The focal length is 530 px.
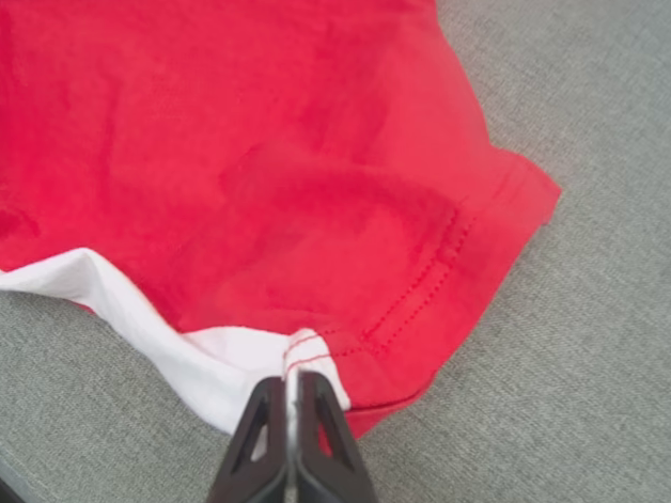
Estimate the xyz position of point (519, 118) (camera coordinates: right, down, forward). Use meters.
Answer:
(0.070, -0.050, 0.222)

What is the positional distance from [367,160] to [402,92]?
0.028 m

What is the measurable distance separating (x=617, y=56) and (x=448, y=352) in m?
0.152

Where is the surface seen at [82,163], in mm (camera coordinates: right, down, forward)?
(-94, -33, 195)

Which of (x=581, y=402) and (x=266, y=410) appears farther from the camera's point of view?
(x=581, y=402)

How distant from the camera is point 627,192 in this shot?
21.0 cm

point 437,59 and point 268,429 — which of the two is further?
point 437,59

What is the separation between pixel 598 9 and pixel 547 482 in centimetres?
19.5

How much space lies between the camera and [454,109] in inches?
7.71

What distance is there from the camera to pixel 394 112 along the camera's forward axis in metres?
0.189

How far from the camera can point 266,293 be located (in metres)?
0.165

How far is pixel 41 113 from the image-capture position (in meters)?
0.201

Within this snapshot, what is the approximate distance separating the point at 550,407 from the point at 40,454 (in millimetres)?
184

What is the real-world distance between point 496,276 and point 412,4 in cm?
10.8

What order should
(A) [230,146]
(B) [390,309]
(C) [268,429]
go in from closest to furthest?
(C) [268,429] → (B) [390,309] → (A) [230,146]

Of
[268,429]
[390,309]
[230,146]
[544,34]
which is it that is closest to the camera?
[268,429]

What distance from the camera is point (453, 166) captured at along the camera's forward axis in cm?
18.1

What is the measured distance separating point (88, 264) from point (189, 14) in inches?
4.34

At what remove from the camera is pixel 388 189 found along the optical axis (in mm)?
176

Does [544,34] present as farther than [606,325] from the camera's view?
Yes

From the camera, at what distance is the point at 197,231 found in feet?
0.603

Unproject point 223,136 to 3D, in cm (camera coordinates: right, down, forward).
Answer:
(-4.1, -4.1, 19.8)

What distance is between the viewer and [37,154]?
19.6cm
